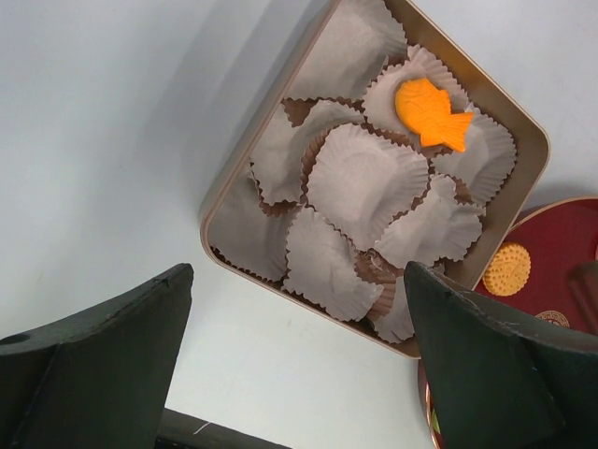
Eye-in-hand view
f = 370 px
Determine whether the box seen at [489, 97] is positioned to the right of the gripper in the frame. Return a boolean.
true
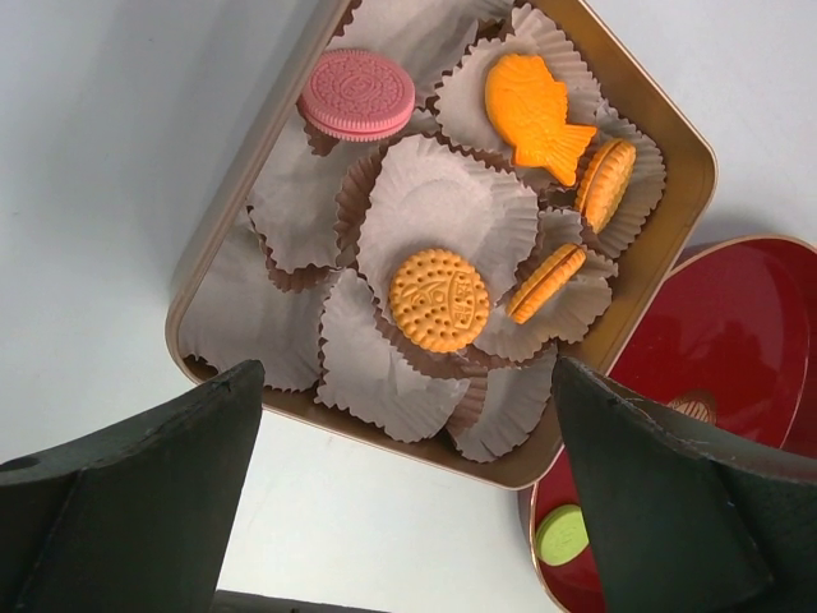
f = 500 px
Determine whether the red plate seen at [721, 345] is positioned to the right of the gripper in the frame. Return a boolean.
true
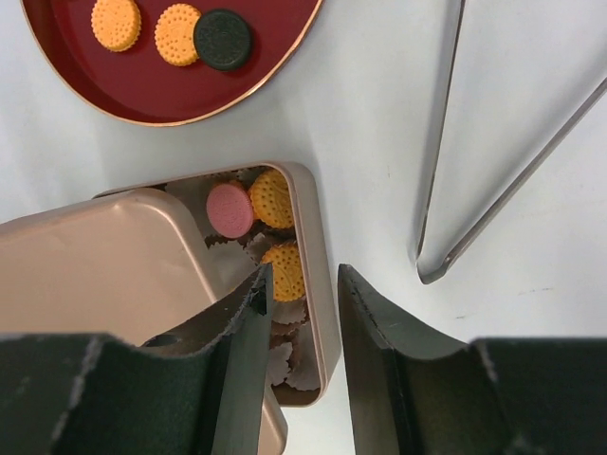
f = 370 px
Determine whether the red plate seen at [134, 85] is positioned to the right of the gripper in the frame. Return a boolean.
false
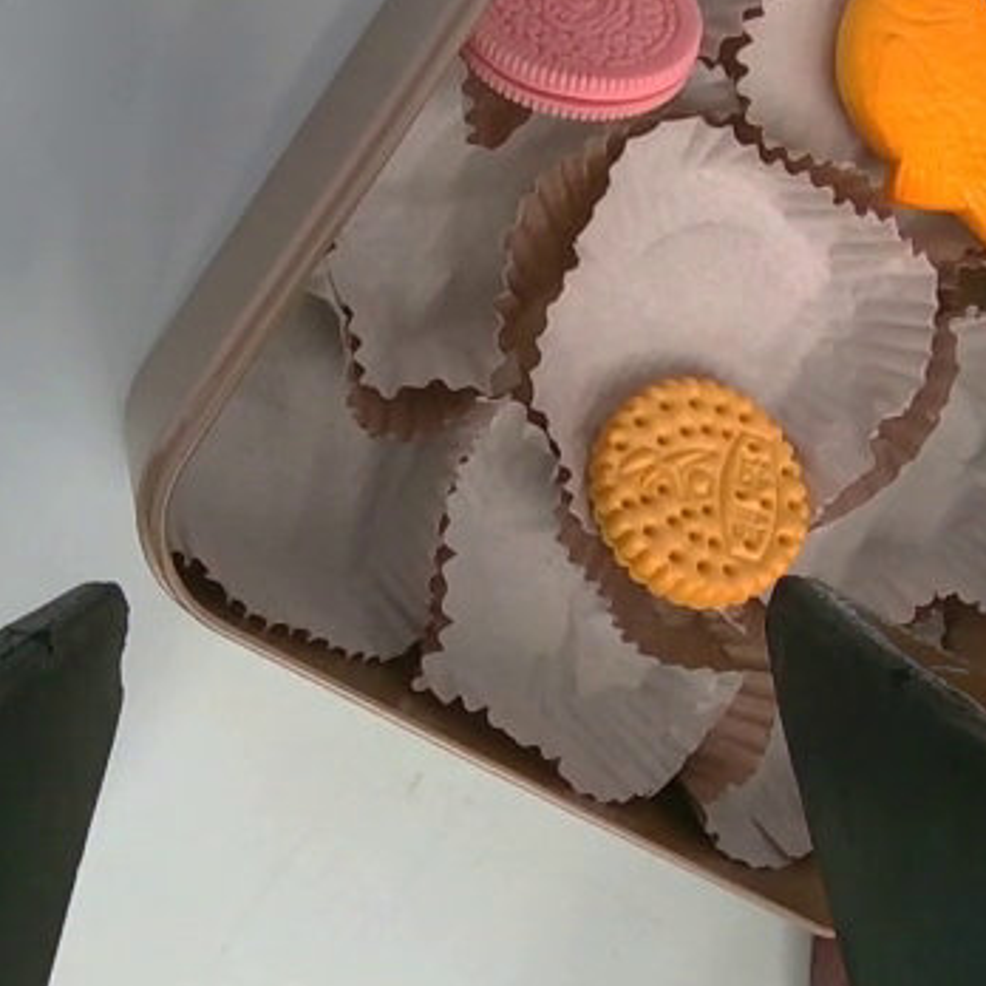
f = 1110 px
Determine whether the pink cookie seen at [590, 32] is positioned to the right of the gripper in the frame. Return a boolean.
true
